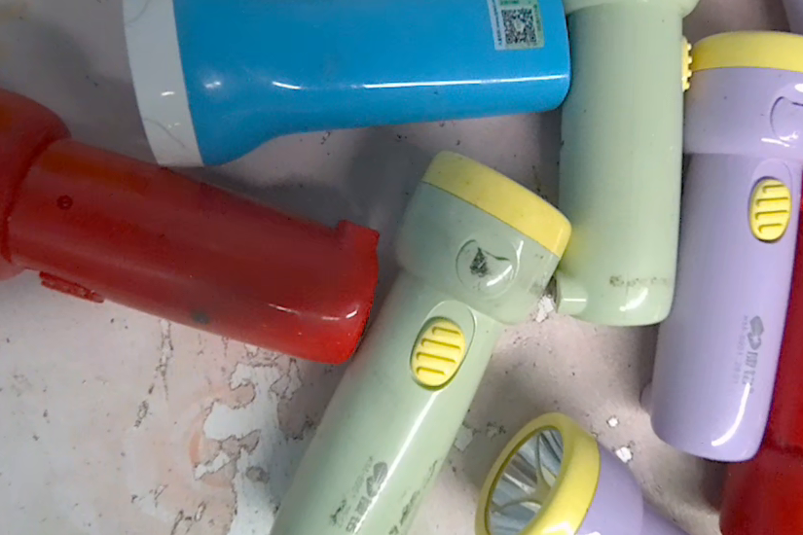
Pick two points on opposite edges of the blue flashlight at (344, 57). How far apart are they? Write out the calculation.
Real size ≈ 11.3 cm
Opposite edges: (131, 66), (568, 48)
Apparent size = sqrt((568 - 131)^2 + (66 - 48)^2) = 437 px
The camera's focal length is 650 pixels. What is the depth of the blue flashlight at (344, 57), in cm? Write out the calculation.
Depth = focal length * real size / apparent size = 650 * 11.3 / 437 = 16.8 cm
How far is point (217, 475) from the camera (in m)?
0.204
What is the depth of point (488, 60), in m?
0.183
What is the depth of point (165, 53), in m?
0.152
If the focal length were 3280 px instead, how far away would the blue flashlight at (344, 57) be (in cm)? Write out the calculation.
Depth = focal length * real size / apparent size = 3280 * 11.3 / 437 = 84.8 cm
